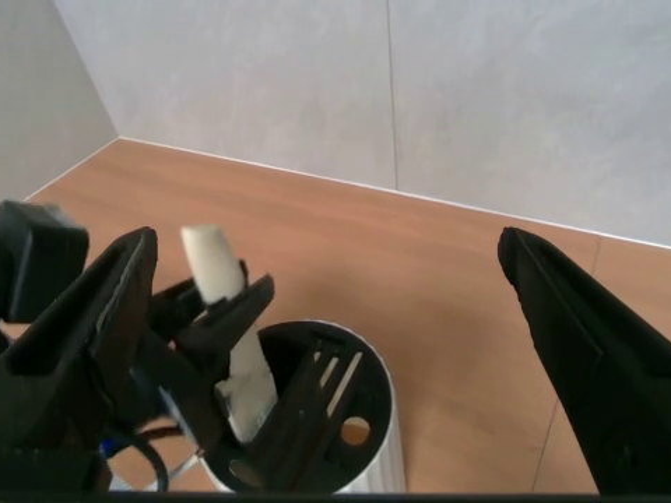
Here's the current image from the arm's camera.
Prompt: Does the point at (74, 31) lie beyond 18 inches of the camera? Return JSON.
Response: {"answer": true}

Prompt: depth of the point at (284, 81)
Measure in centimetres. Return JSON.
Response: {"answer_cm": 78.8}

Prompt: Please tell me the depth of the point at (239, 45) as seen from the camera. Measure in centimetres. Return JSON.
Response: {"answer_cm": 78.6}

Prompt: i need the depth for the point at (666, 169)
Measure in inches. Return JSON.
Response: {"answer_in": 23.0}

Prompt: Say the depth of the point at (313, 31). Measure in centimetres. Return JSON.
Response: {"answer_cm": 69.6}

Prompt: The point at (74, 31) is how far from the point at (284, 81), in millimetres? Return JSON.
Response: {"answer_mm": 568}

